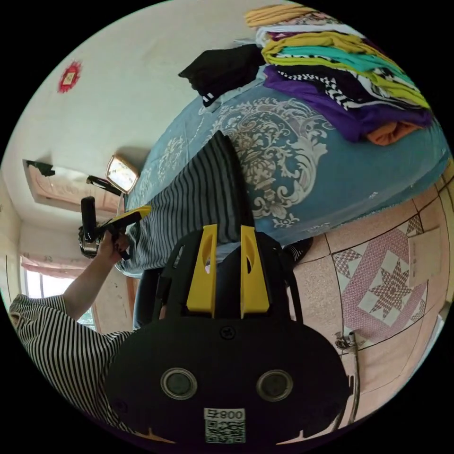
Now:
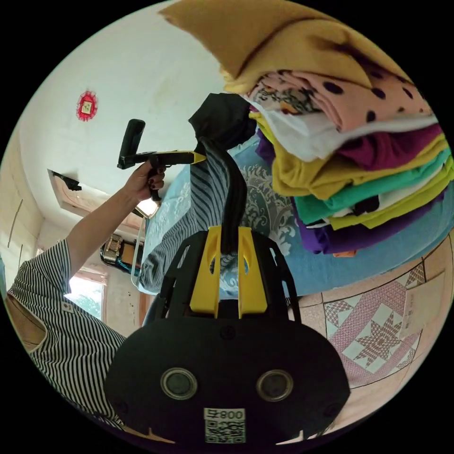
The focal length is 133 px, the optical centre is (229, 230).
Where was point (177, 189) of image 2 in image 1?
[160, 150]
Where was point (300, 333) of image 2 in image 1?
on the gripper
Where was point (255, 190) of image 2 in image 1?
[267, 113]
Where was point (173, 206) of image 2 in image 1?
[156, 167]
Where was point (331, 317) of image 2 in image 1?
[342, 267]
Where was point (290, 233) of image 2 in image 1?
[321, 136]
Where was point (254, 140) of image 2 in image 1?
[256, 83]
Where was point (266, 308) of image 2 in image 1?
on the gripper
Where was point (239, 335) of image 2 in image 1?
on the gripper
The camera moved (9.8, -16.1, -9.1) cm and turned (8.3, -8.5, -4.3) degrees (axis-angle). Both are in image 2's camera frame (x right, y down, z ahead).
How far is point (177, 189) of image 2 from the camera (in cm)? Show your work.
Match in image 1: (160, 150)
Lens distortion: too large to triangulate
Depth by eye ≈ 107.0 cm
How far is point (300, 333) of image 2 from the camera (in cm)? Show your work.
Match in image 1: it moves with the camera, so can't triangulate
Depth by eye ≈ 4.2 cm
